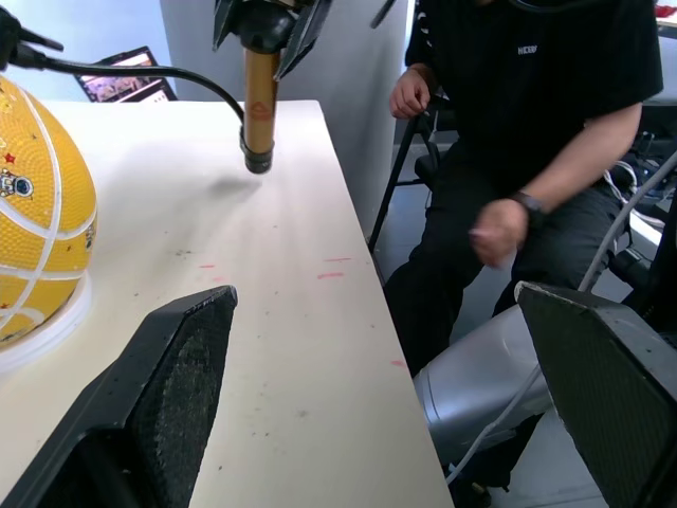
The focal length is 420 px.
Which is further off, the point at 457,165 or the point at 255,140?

the point at 457,165

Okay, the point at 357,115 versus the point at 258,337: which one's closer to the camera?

That would be the point at 258,337.

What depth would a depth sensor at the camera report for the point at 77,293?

27.4 centimeters from the camera.

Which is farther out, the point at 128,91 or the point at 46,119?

The point at 128,91 is farther.

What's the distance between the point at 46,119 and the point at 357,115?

Around 78.7 centimeters.

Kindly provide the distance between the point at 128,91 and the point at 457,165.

They're about 71.2 centimeters apart.

